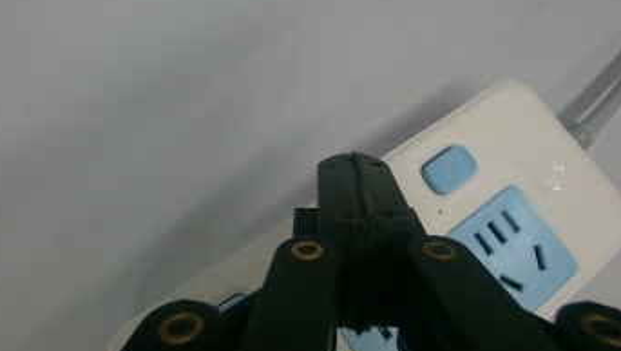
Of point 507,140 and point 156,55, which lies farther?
point 156,55

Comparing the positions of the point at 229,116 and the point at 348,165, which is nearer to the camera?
the point at 348,165

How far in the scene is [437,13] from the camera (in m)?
0.183

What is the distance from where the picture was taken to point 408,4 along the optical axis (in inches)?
7.19

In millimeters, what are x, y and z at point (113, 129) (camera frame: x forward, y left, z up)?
(148, 75, 18)

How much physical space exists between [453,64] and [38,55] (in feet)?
0.571

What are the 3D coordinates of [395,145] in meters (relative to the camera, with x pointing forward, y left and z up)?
(0.162, -0.035, 0.012)

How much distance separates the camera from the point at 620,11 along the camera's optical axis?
200 mm

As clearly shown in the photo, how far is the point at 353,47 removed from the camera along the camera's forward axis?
0.564 feet

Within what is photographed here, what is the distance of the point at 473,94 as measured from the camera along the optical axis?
17.3 cm

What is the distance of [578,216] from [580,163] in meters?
0.020

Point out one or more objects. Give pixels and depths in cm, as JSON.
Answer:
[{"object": "blue switch", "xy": [448, 167], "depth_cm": 12.9}]

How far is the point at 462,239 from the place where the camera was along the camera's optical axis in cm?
12.3

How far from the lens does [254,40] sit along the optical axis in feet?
0.545

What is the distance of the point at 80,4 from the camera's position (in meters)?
0.160

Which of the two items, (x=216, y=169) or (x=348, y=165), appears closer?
(x=348, y=165)

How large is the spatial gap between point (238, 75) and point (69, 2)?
0.252 feet

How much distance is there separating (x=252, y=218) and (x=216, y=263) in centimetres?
2.0
